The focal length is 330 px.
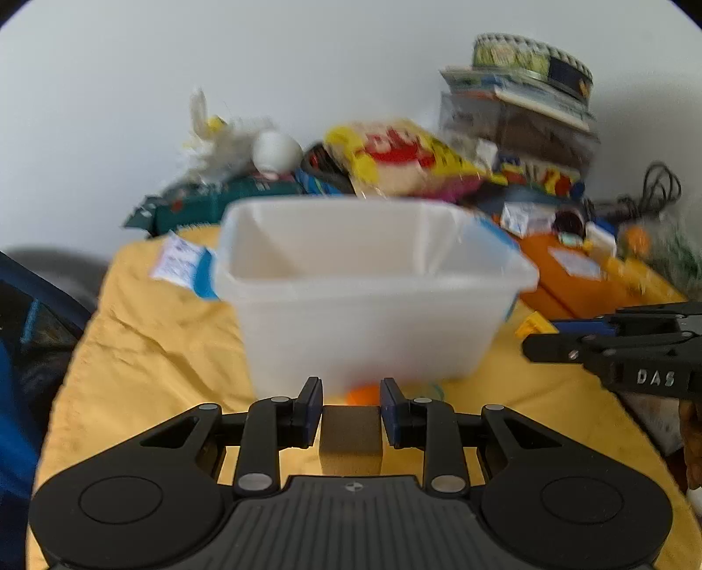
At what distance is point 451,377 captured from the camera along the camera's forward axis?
0.331 meters

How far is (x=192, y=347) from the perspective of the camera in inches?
12.67

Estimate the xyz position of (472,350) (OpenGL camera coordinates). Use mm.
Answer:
(124, -40, -311)

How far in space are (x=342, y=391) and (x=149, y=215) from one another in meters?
0.490

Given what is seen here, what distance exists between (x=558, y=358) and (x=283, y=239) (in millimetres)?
299

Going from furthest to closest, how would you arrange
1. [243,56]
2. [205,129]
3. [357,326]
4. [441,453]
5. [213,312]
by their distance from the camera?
1. [243,56]
2. [205,129]
3. [213,312]
4. [357,326]
5. [441,453]

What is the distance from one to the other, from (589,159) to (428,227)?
0.514 metres

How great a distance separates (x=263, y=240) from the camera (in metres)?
0.350

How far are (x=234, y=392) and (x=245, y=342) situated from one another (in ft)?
0.250

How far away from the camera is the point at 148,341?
305 mm

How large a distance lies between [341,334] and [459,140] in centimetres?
56.6

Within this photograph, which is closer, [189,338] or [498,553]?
[498,553]

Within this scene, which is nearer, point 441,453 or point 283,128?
point 441,453

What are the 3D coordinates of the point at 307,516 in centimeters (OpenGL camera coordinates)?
(-0.8, -3.8, -5.1)

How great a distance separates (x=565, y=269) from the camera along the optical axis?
15.68 inches

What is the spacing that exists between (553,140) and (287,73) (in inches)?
22.55

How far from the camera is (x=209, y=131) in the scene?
1.442 feet

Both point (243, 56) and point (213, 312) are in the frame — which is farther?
point (243, 56)

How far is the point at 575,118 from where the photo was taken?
1.350ft

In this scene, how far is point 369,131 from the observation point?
0.512m

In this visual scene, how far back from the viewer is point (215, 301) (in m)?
0.382

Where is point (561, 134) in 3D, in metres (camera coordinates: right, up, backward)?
(0.448, 0.373, -0.507)

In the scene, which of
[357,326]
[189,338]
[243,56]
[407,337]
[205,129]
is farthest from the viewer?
[243,56]
